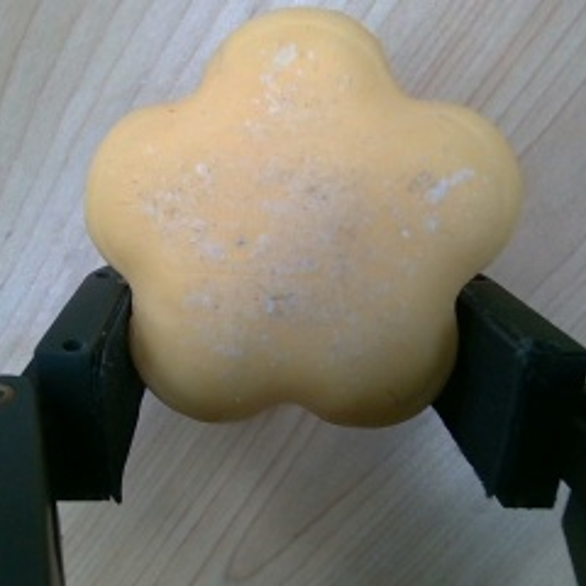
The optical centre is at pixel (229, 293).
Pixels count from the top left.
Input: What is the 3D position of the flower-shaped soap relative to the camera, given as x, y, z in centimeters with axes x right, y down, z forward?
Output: 1.0, -1.3, 7.1
